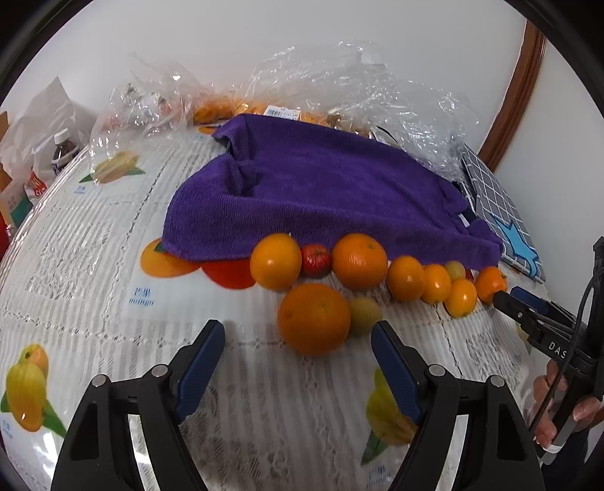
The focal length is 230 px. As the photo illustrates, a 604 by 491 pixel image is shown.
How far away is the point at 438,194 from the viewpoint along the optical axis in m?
0.310

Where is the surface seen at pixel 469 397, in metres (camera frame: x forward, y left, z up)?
(0.054, -0.060, -0.048)

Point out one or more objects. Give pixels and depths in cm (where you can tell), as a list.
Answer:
- dull yellow-green fruit (364,315): 13.1 cm
- purple towel (321,189): 23.1 cm
- dark-capped bottle (64,149)
- big orange (314,319): 11.0 cm
- tabletop (94,264)
- small red fruit (316,261): 15.3 cm

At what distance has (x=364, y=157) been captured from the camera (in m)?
0.316

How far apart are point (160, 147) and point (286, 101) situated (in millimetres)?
224

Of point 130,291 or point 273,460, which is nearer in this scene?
point 273,460

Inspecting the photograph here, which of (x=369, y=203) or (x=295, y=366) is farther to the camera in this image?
(x=369, y=203)

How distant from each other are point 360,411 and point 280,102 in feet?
1.380

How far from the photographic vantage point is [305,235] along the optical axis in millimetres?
161

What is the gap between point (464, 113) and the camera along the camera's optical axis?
41.8 centimetres

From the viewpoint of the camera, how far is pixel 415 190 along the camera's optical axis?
307 mm

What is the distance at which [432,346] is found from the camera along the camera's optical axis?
148mm

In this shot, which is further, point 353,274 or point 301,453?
point 353,274

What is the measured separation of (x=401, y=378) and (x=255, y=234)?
0.121m

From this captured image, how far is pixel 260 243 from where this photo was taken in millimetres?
139

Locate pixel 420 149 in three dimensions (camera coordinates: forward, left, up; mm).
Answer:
(336, -218, 199)

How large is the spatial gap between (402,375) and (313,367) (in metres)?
0.058

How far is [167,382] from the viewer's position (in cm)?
6.5
